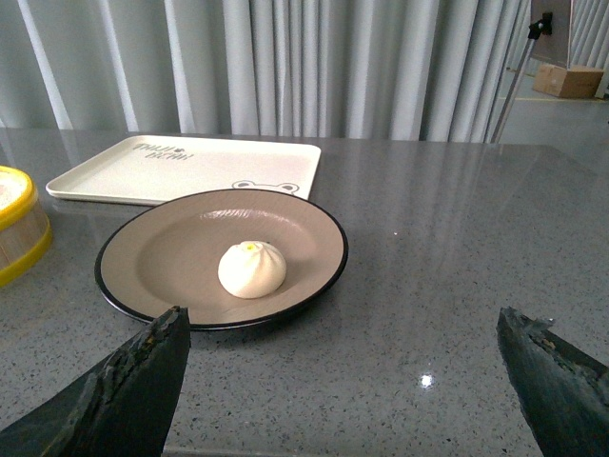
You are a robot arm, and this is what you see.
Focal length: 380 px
Operator: With x growing to the right, is centre_x minus the yellow-rimmed wooden steamer basket at <26, 235>'s x less than zero?
Robot: No
Operator: If you cut the photo in half but wanted to keep the yellow-rimmed wooden steamer basket at <26, 235>, which half would you keep, right or left?
Robot: Left
